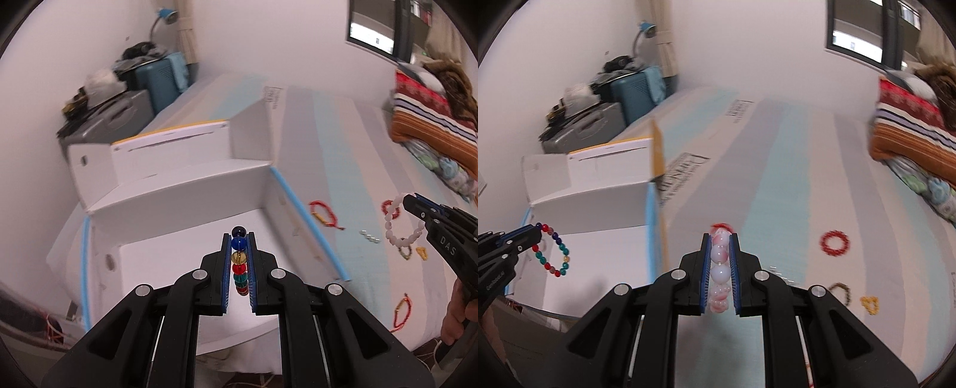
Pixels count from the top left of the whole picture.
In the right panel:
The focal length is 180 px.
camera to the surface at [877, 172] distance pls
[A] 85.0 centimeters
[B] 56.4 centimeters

[B]

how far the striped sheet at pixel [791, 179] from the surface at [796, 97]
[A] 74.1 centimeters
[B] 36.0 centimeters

[A]

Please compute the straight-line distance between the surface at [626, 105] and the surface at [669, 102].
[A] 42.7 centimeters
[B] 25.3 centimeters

[B]

